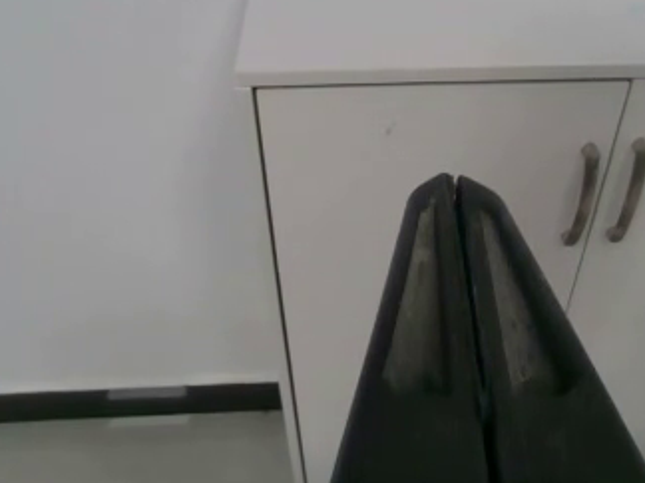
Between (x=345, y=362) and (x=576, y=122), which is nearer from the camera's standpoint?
(x=576, y=122)

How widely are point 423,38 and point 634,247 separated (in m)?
0.248

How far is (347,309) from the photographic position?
1.780ft

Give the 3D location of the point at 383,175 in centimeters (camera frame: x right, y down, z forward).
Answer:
(4.4, -4.6, 45.1)

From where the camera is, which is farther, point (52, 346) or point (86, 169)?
point (52, 346)

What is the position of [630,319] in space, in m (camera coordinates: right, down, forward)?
(0.284, 0.072, 0.567)

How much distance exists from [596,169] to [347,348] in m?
0.265

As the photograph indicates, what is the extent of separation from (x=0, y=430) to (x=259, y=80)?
0.917 m

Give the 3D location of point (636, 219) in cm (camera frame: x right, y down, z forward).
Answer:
(24.9, -1.7, 48.5)

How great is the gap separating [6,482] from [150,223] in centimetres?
49.9

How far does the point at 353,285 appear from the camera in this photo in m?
0.522

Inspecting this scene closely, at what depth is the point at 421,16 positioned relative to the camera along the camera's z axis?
0.456m

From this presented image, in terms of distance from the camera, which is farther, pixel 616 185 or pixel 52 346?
pixel 52 346

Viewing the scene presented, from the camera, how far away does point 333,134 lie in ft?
1.399

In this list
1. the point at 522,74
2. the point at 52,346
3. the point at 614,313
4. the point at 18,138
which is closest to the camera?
the point at 522,74

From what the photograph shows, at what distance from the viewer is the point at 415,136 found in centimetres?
42.9

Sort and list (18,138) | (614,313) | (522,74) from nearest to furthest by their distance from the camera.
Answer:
(522,74)
(614,313)
(18,138)

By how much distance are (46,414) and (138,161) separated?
0.531 meters

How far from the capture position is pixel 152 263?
87.4 cm

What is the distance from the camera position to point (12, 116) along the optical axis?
0.726 m

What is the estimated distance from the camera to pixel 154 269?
2.894 feet

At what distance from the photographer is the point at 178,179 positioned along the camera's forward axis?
0.781 metres

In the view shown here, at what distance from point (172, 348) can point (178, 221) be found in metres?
0.254
